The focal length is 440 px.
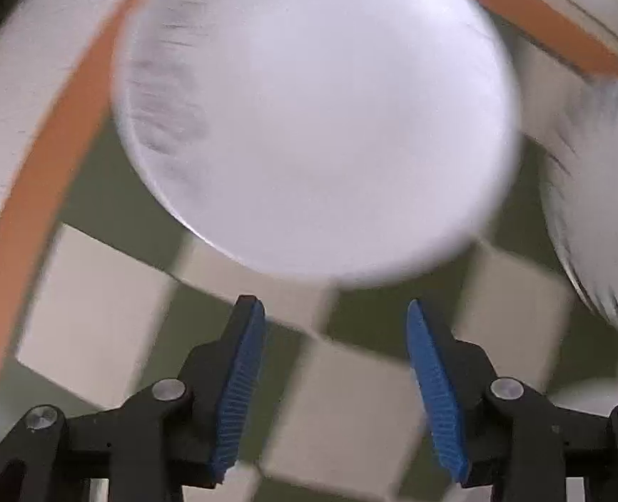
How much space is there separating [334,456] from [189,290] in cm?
11.6

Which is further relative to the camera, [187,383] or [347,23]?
[347,23]

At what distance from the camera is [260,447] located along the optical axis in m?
0.213

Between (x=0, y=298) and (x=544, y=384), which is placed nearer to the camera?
(x=0, y=298)

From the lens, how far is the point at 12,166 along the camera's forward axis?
0.655 ft

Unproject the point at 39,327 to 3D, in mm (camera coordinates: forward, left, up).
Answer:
(196, 140, -44)

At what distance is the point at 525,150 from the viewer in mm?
261

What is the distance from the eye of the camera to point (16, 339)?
0.632ft

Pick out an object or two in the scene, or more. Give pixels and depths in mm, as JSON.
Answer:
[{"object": "checkered mat", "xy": [331, 392], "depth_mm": 222}, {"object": "white plate", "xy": [317, 107], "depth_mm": 237}]

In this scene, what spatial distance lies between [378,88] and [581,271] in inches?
7.31

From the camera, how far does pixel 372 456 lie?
223 millimetres

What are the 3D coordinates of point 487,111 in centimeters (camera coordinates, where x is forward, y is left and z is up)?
(24.2, -10.9, 8.3)

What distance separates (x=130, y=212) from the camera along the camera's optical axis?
8.35 inches

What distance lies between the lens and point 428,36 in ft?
0.834

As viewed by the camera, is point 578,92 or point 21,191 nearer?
point 21,191

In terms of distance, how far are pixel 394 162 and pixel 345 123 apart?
0.036 metres

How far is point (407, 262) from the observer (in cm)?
23.2

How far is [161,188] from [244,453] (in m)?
0.142
